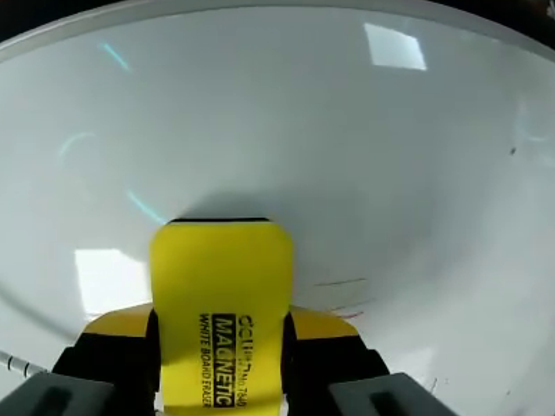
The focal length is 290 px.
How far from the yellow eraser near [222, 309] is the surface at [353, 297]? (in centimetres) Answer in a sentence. The actual distance between the surface at [353, 297] and the yellow eraser near [222, 309] is close to 7cm.
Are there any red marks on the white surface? Yes, there are a few thin red marks on it.
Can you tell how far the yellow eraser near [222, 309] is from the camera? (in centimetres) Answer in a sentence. Relative to the camera, the yellow eraser near [222, 309] sits at a depth of 9cm.
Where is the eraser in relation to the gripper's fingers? Between the two fingers
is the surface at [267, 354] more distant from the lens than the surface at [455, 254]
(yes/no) no
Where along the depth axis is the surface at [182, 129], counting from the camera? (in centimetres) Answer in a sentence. The scene depth at the surface at [182, 129] is 12cm.
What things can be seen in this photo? A whiteboard, an eraser, the gripper's fingers and some marker strokes are in view.
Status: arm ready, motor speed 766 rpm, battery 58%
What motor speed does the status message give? 766 rpm
